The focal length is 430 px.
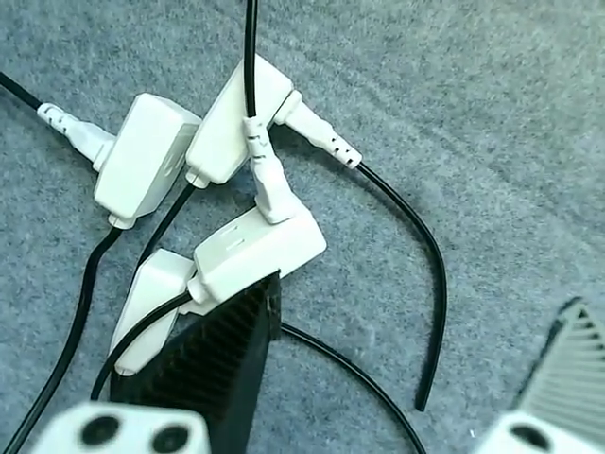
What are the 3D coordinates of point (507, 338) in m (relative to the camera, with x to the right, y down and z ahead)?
(0.092, 0.049, 0.192)

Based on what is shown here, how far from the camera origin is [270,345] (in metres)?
0.206

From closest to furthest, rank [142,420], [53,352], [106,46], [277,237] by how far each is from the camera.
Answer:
[142,420] → [277,237] → [106,46] → [53,352]

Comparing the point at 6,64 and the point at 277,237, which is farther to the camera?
the point at 6,64

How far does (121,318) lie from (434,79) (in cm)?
16.3

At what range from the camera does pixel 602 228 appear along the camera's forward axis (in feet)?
0.588

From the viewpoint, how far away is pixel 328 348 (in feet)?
0.655

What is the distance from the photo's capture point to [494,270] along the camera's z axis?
0.614 feet

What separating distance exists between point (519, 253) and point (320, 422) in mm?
122

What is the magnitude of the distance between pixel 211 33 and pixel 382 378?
17.2 centimetres

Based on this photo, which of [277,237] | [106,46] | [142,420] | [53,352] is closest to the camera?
[142,420]

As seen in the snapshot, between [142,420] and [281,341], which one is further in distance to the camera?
[281,341]

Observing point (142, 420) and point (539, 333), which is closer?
point (142, 420)

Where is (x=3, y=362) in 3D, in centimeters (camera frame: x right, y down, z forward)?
(-15.6, 7.0, 22.2)

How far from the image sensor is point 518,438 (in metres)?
0.070

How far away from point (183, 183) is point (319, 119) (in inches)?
2.76

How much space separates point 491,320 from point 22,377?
0.236m

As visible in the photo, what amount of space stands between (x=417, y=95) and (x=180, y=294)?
0.128 metres

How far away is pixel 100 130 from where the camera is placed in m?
0.179

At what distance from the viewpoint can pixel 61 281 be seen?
0.691 ft

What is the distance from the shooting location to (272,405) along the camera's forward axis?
211 millimetres

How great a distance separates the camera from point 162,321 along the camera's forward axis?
0.179 m

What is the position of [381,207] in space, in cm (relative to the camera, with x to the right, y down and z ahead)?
(3.5, -0.9, 18.7)
